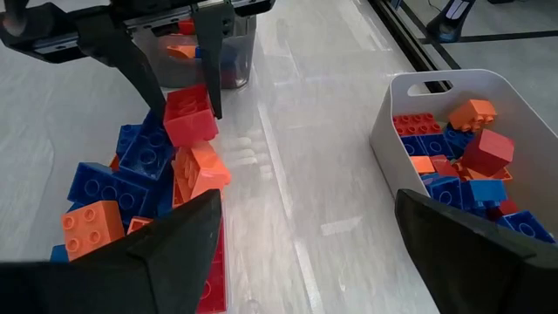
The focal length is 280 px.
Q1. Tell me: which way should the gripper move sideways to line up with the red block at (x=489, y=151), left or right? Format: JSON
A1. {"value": "right"}

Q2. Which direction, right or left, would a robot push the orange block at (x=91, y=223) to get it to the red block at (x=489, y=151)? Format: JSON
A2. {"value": "right"}

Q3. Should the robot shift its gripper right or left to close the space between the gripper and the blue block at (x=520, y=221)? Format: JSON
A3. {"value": "right"}

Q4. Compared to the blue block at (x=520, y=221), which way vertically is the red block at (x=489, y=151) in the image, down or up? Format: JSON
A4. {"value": "up"}

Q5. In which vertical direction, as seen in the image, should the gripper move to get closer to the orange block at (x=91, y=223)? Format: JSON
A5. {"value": "down"}

